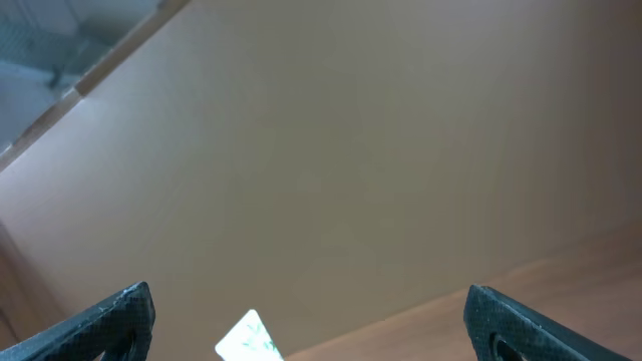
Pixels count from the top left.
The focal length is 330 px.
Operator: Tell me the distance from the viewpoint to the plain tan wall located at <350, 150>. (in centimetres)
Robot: 60.2 centimetres
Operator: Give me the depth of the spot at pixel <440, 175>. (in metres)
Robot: 0.572 metres
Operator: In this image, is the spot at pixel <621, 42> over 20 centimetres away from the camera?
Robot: Yes
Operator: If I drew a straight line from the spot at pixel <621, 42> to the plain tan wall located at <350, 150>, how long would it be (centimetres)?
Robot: 43.1 centimetres
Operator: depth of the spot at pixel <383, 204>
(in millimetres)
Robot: 607 millimetres
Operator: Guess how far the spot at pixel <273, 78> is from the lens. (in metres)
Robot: 0.612 metres
